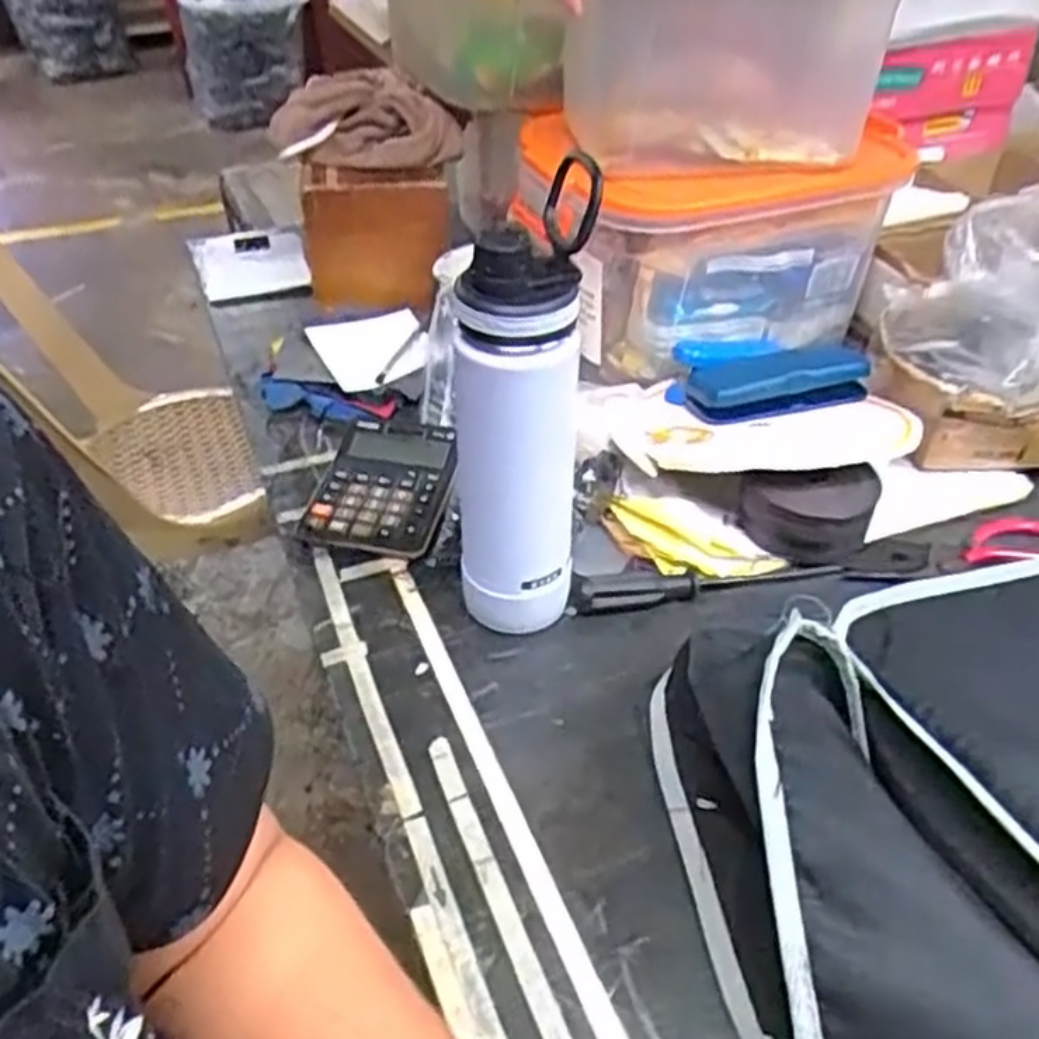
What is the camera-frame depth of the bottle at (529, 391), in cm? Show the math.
Edge pixels: (566, 153), (526, 635)
Real size across the line of sight ≈ 30.1 cm
Size in the image = sqrt((566 - 526)^2 + (635 - 153)^2) = 484 px
Focal length ≈ 940 px
Distance = focal length * real size / size in the image = 940 * 30.1 / 484 = 58.5 cm
